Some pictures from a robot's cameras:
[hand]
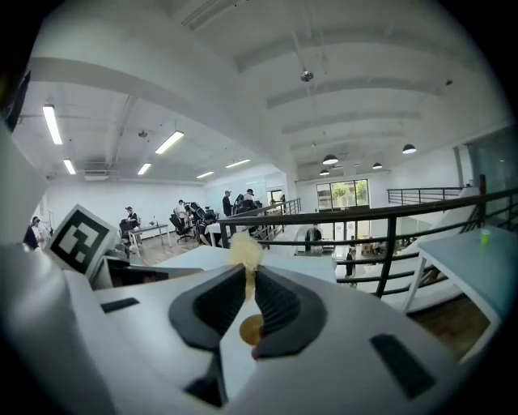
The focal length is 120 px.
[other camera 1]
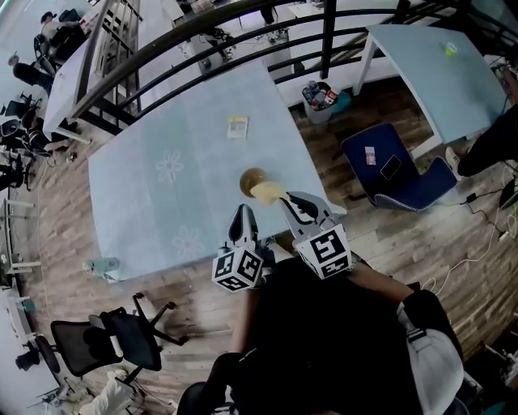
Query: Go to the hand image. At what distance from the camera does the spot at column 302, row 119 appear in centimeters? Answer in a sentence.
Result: By my estimate, the spot at column 302, row 119 is 312 cm from the camera.
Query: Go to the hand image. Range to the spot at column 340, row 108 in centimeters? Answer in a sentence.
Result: In camera coordinates, the spot at column 340, row 108 has a depth of 248 cm.
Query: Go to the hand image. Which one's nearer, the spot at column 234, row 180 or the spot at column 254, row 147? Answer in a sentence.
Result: Of the spot at column 234, row 180 and the spot at column 254, row 147, the shallower in depth is the spot at column 254, row 147.
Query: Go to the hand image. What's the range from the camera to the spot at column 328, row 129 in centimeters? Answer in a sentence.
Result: The scene depth at the spot at column 328, row 129 is 350 cm.
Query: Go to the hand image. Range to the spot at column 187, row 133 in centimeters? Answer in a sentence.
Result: The camera sees the spot at column 187, row 133 at a depth of 306 cm.
